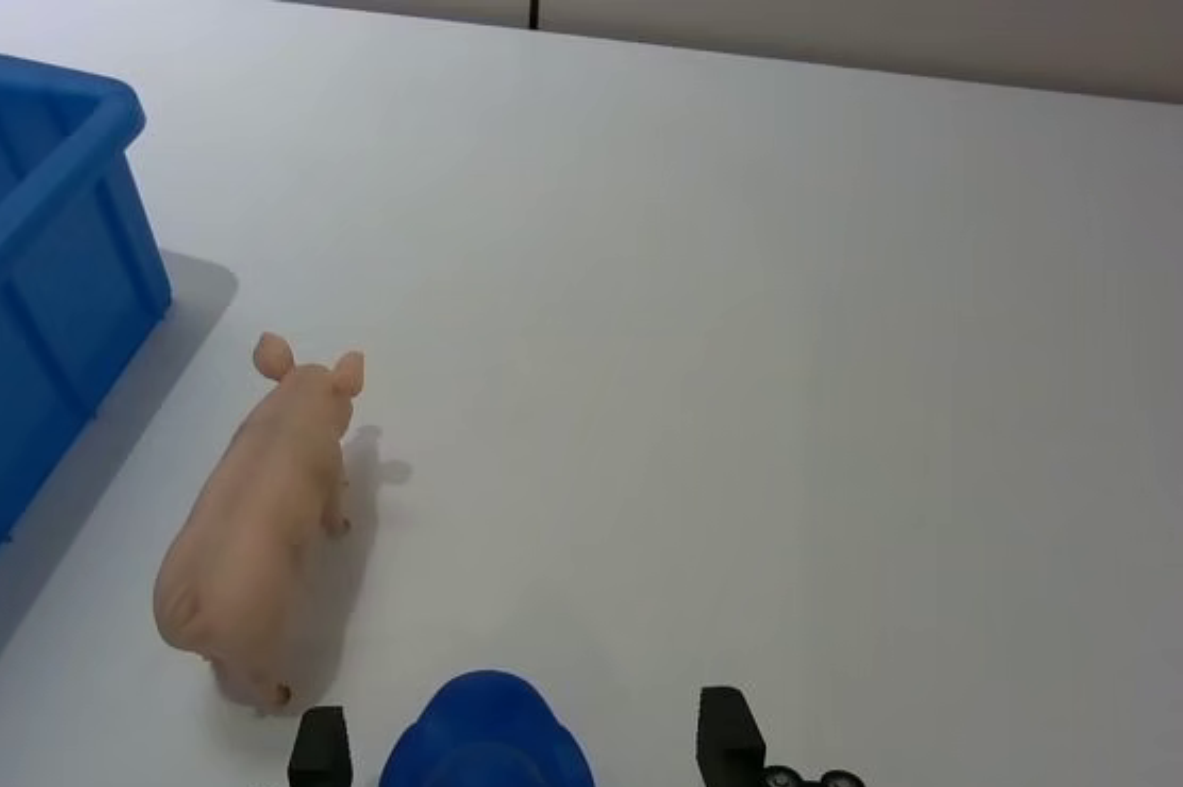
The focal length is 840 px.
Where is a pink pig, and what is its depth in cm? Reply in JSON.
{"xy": [256, 560], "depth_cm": 18.2}
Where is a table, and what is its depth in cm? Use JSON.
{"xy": [841, 383], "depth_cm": 27.9}
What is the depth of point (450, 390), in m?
0.276
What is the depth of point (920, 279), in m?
0.306
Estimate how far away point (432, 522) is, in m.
0.246
